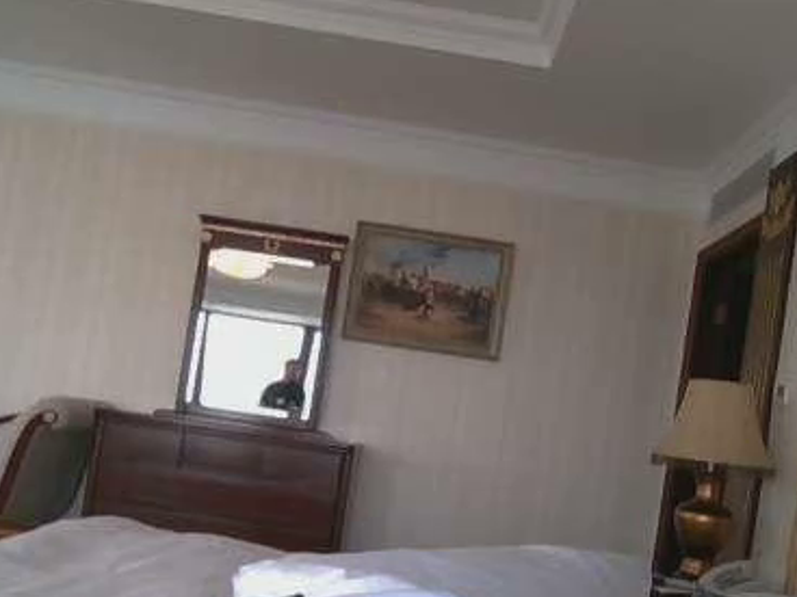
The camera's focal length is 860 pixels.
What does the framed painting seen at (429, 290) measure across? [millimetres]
Around 764 millimetres, I'd say.
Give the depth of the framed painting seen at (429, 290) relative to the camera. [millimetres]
It's 4200 millimetres away.
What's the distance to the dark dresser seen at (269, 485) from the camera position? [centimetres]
The camera is 370.8 centimetres from the dark dresser seen at (269, 485).
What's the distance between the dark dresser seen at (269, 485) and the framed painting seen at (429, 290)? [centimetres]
Somewhere around 124.3 centimetres.
